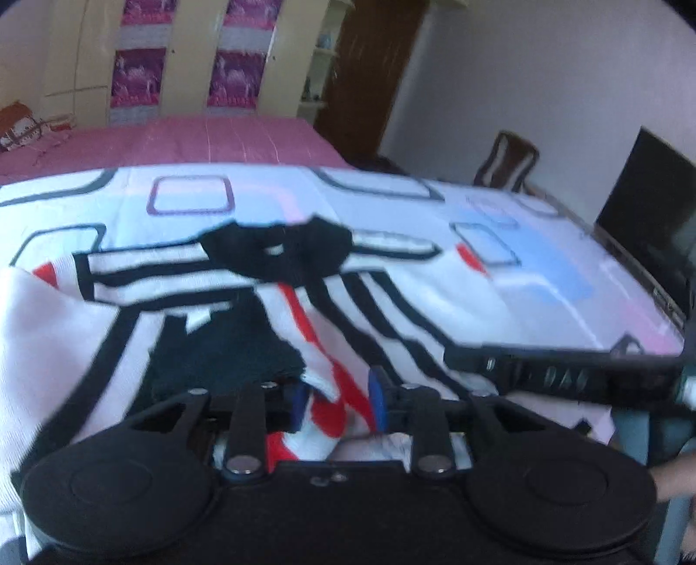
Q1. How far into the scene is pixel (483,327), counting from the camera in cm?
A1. Approx. 28 centimetres

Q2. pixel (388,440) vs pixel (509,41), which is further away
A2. Pixel (509,41)

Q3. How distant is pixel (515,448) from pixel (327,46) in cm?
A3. Approx. 311 centimetres

